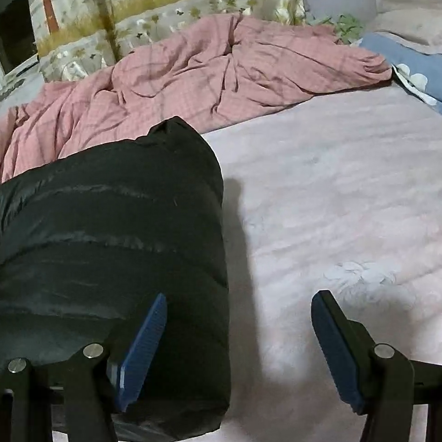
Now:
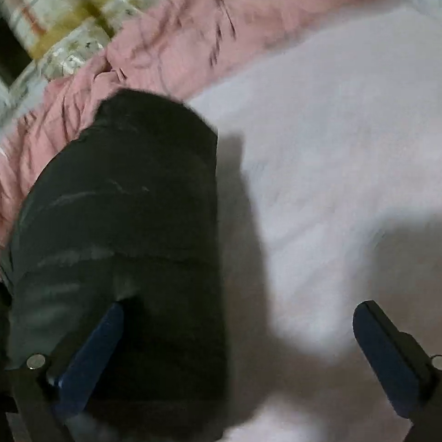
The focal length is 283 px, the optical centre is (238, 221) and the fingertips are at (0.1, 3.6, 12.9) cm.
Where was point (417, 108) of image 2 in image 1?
[391, 183]
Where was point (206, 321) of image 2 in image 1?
[220, 323]
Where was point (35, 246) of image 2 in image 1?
[49, 233]
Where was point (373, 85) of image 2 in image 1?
[356, 159]
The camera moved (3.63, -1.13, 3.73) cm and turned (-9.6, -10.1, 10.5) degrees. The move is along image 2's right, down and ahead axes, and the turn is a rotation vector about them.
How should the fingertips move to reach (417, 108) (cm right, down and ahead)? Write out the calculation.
Match in image 1: (391, 183)
Lens distortion: too large to triangulate
Depth ≈ 20.4 cm
Right of the camera ≈ 16.3 cm
Down from the camera ≈ -10.3 cm
From the fingertips = (right, down, depth) - fingertips = (16.3, -10.3, 20.4) - (0.1, 3.6, 12.9) = (16.2, -13.9, 7.5) cm
Would the fingertips close on that exact spot? no
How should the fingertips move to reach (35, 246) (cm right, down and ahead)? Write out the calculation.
Match in image 1: (49, 233)
Lens distortion: too large to triangulate
Depth ≈ 13.2 cm
Right of the camera ≈ -11.8 cm
Down from the camera ≈ 1.4 cm
From the fingertips = (right, down, depth) - fingertips = (-11.8, 1.4, 13.2) - (0.1, 3.6, 12.9) = (-11.9, -2.2, 0.3) cm
Would the fingertips close on that exact spot? no
